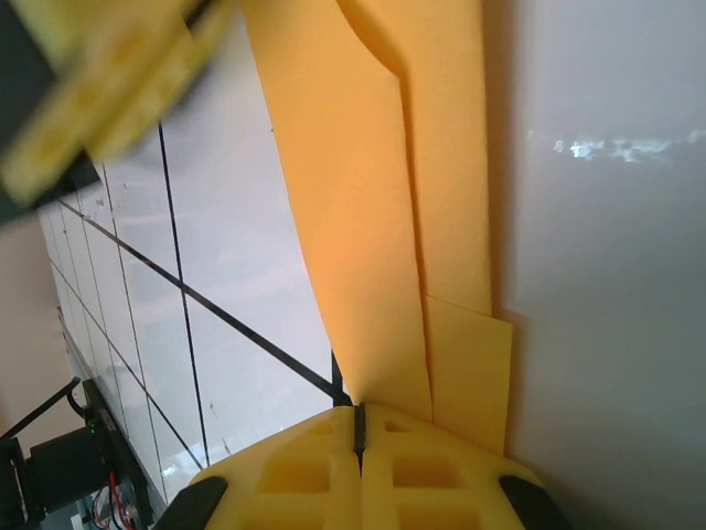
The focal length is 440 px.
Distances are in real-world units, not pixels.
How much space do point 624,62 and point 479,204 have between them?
0.024 metres

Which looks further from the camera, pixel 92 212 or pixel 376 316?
pixel 92 212

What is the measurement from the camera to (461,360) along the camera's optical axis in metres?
0.072

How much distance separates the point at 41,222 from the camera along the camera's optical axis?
559 mm

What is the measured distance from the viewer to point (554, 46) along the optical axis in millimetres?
51

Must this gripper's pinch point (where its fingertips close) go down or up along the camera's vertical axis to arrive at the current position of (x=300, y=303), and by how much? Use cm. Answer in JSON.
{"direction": "up", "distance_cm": 2.6}

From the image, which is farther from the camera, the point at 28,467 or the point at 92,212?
the point at 28,467

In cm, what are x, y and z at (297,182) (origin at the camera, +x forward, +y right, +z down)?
(9.2, -1.2, -1.8)

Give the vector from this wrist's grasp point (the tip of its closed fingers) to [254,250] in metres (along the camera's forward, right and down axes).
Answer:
(0.028, -0.029, -0.040)

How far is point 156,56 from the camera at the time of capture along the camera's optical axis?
3.14 inches

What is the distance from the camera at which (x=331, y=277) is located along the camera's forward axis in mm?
92

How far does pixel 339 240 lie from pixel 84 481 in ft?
1.467

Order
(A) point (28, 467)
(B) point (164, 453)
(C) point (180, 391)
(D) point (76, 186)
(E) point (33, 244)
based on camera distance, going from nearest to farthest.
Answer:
(D) point (76, 186), (C) point (180, 391), (B) point (164, 453), (A) point (28, 467), (E) point (33, 244)

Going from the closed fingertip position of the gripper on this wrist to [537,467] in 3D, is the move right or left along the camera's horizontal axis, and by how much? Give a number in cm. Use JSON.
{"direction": "right", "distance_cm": 2.6}

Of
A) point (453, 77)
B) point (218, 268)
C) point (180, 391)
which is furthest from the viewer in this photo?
point (180, 391)

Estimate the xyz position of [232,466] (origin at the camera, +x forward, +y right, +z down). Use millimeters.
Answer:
(66, -18, 30)

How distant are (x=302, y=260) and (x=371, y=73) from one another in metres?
0.047

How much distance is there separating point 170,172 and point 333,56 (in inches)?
4.10

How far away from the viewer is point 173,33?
78 mm

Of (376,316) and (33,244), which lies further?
(33,244)

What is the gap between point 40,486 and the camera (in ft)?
1.250

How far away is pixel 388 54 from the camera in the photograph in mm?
67

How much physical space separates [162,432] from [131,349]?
58 millimetres

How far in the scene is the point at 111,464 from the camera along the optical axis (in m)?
0.408

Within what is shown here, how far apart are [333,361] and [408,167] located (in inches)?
2.03

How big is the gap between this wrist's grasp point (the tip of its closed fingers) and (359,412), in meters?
0.011

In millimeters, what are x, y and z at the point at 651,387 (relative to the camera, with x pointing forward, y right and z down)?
(51, 36, 14)
